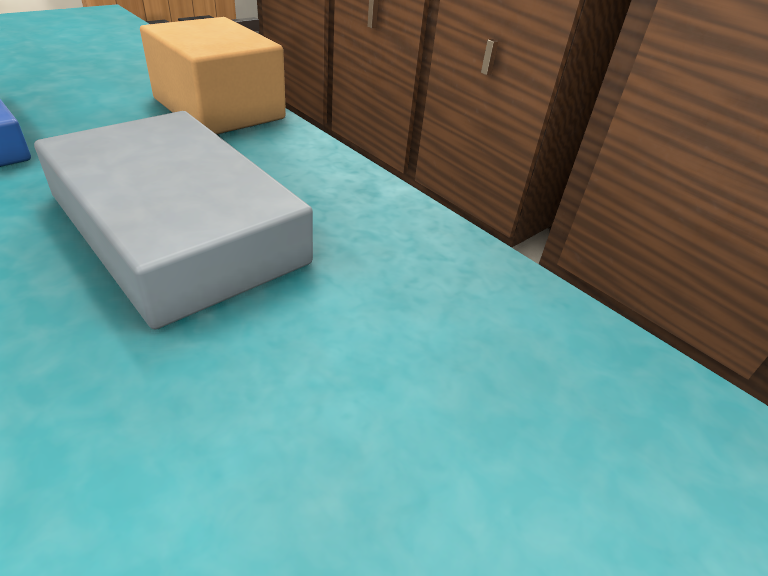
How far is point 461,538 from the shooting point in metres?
0.435

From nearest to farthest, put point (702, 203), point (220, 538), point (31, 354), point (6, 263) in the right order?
point (220, 538)
point (31, 354)
point (6, 263)
point (702, 203)

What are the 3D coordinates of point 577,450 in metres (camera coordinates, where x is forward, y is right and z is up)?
(0.511, 0.190, -0.159)

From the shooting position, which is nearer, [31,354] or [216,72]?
[31,354]

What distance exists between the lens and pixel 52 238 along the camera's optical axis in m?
0.691

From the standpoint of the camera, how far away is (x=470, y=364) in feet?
1.919

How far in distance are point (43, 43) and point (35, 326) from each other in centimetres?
103.0

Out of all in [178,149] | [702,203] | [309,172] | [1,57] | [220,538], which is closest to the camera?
[220,538]

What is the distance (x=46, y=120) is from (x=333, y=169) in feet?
1.769

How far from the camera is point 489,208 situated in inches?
90.36

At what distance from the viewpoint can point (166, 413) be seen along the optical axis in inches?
19.77

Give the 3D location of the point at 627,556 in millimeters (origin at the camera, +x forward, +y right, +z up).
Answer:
(436, 204, -225)

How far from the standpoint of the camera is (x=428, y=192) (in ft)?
8.612

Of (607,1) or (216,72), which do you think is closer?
(216,72)

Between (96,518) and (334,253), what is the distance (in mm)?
413

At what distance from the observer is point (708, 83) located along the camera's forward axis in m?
1.494

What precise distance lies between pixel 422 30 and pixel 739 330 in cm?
166.4

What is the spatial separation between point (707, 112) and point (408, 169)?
141.5 centimetres

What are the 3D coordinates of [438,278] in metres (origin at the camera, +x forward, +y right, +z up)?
(0.698, 0.073, 0.013)

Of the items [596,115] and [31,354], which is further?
[596,115]

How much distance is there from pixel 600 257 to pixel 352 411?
1699mm

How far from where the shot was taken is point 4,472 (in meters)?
0.444

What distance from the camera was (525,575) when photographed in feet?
1.369
